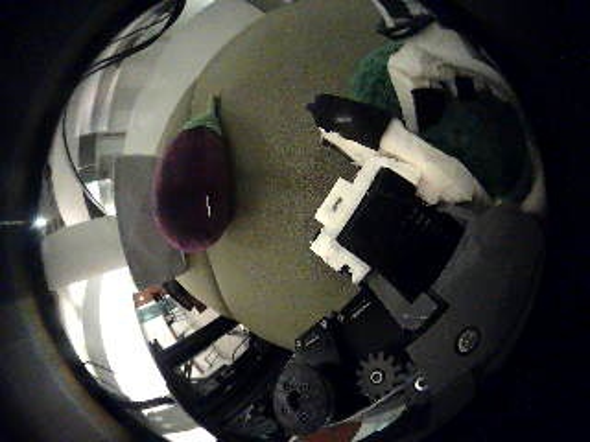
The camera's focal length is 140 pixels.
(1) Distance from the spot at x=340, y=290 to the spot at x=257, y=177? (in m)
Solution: My estimate is 0.154 m.
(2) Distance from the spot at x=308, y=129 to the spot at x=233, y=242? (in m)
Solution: My estimate is 0.182 m.
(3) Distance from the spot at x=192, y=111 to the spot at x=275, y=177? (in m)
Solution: My estimate is 0.325 m.
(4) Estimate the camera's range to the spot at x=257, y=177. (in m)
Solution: 0.154 m or so.
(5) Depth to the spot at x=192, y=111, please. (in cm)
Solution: Close to 23.0 cm.
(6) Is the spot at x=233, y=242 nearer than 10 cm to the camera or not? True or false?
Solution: False
